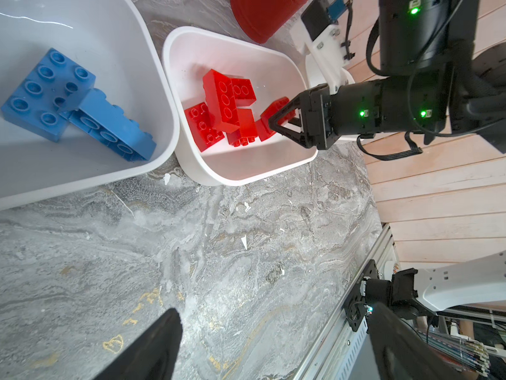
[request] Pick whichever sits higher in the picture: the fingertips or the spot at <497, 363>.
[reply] The fingertips
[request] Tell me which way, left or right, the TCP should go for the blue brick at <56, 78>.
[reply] Left
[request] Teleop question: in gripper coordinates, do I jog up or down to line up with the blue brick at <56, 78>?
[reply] Up
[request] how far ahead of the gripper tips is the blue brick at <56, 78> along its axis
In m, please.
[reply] 0.134m
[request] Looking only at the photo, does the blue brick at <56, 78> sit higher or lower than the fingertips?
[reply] Higher
